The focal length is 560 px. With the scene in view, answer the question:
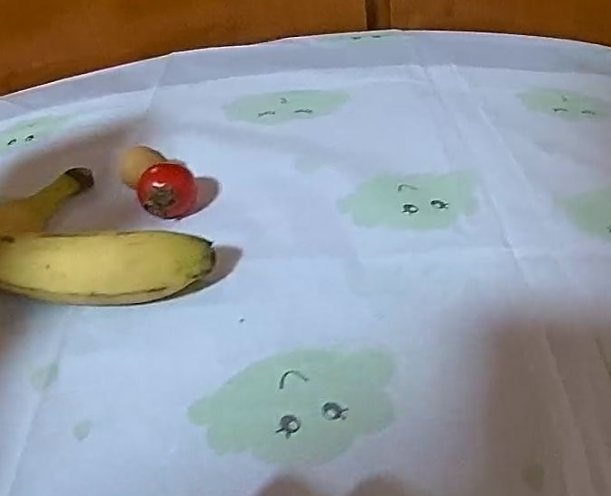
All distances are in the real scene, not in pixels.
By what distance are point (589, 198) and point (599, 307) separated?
7.7 cm

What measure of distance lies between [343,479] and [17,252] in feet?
0.505

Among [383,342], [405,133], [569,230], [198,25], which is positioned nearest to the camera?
[383,342]

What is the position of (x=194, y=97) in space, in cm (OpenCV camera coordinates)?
(-7.0, -10.1, 35.5)

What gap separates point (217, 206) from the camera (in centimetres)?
26.0

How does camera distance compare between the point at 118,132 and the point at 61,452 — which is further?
the point at 118,132

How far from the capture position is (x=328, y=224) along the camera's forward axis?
244 mm

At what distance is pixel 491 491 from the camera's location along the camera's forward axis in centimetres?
14.6

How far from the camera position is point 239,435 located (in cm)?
16.6

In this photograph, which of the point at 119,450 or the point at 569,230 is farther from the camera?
the point at 569,230

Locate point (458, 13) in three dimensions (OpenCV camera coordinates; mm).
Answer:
(130, -201, 425)

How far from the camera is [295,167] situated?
280 millimetres

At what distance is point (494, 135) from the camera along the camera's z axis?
11.80 inches

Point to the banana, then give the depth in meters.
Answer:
(96, 268), 0.200 meters

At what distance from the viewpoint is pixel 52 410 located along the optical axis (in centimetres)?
17.6

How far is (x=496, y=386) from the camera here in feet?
0.574

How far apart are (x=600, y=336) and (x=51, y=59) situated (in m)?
0.455

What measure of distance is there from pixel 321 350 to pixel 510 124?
200mm
